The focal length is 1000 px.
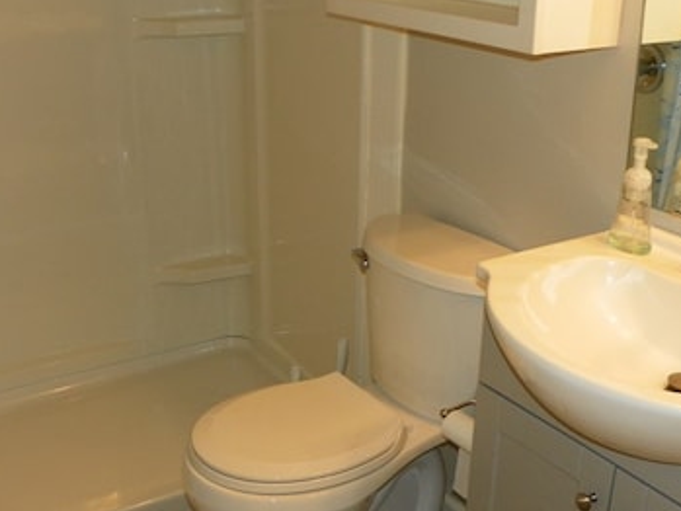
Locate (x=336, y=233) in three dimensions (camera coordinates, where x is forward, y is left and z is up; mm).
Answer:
(2557, 10, 56)

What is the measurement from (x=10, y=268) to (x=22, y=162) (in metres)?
0.30

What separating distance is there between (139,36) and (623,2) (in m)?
1.50

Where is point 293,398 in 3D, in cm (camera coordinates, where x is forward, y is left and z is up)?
(210, 10, -30)

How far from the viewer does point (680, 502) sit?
1.37 meters

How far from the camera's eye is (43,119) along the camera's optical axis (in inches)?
108

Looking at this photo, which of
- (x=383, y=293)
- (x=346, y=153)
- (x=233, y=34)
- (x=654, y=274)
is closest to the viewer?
(x=654, y=274)

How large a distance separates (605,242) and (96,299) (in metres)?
1.73

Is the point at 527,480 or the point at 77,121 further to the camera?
the point at 77,121

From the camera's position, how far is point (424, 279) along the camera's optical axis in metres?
1.94

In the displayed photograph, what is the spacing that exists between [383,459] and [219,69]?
143cm

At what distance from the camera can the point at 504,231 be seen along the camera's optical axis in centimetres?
207

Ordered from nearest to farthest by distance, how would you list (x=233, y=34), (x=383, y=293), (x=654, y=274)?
(x=654, y=274) < (x=383, y=293) < (x=233, y=34)

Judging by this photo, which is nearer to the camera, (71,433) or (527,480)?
(527,480)

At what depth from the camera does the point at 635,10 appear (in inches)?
66.8

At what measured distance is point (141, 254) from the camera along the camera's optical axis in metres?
2.99

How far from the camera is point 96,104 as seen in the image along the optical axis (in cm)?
280

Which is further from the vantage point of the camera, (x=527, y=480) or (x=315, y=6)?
(x=315, y=6)

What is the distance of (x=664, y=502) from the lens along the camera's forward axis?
1.39 m

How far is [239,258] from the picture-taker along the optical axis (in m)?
3.10

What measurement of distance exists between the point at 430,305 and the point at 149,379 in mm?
1360

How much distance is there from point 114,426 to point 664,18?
1.82m

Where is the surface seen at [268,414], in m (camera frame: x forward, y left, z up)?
(2.03, 0.15, -0.33)
